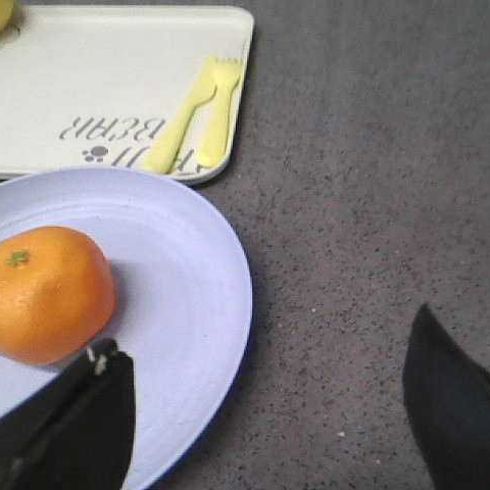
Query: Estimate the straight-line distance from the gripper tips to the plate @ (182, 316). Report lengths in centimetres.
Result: approximately 18.4 cm
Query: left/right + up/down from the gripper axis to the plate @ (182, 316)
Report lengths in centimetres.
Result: left 4.7 cm, down 7.8 cm
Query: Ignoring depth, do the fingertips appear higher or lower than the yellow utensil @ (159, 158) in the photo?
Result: lower
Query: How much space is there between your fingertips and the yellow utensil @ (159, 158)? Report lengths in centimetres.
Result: approximately 28.7 cm
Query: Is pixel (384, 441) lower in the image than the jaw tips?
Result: yes
